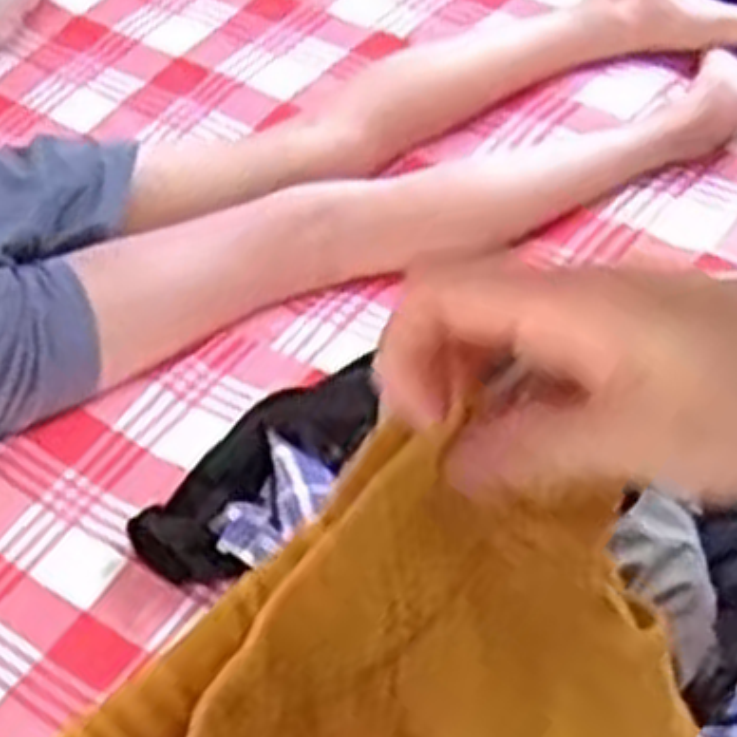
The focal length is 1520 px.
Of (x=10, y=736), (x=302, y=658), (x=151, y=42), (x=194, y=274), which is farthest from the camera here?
(x=151, y=42)

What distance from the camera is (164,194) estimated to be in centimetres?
139.7

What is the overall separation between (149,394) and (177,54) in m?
0.48

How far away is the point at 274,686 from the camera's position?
361 mm

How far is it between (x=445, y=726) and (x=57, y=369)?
3.094 ft

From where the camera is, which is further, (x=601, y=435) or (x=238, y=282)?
(x=238, y=282)

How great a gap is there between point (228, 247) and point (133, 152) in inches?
6.13

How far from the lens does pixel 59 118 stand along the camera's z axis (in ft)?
5.17

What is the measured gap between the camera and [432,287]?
387mm

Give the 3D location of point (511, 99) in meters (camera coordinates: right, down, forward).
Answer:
(0.143, -0.269, 1.517)

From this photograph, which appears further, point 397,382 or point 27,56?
point 27,56

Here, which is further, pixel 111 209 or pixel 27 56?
pixel 27 56

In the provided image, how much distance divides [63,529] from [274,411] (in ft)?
0.66

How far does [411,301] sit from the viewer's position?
1.273ft

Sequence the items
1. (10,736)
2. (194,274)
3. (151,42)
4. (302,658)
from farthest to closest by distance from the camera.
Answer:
(151,42) → (194,274) → (10,736) → (302,658)

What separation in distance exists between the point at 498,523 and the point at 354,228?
97.6cm

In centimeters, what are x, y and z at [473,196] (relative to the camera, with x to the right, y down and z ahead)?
(9.6, -15.6, 137.8)

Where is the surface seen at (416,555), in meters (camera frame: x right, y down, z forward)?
(0.012, 0.046, 0.378)

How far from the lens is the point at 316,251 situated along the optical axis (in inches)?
53.14

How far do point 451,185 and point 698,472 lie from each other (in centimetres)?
102.6

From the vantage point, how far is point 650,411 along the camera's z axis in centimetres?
37.0

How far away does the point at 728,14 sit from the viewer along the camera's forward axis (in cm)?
153.1

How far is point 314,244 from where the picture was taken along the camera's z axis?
134.9 cm
